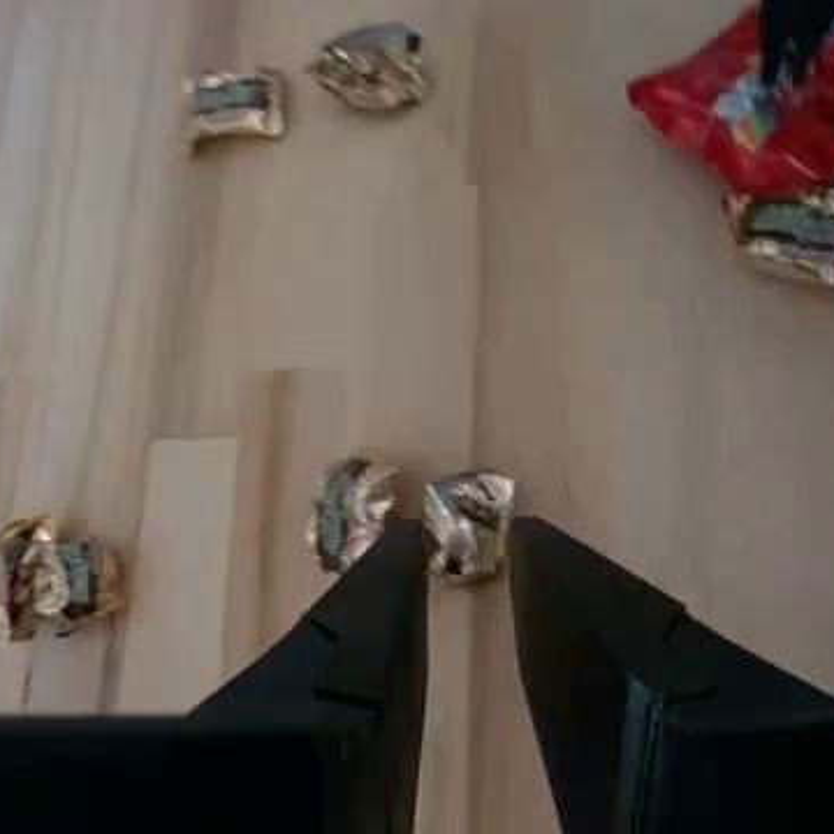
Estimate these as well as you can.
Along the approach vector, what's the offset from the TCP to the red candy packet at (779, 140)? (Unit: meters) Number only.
0.139

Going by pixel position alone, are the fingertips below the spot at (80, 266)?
Yes.

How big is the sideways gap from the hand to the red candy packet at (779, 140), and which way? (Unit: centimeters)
10.4 right

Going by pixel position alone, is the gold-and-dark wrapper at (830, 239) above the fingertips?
Yes.

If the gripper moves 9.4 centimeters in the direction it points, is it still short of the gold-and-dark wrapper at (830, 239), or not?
Yes.

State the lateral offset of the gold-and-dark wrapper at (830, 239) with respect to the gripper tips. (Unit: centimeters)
11.7 right

